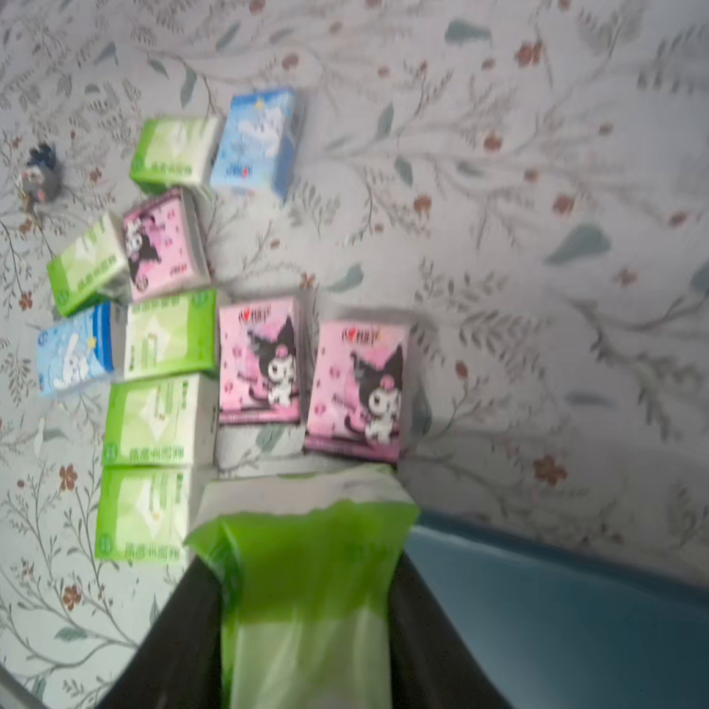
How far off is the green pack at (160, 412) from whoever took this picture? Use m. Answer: 0.265 m
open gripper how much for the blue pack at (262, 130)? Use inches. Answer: 2.2 in
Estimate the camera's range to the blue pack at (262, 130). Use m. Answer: 0.291 m
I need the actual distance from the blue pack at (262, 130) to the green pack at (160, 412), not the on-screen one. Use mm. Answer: 194 mm
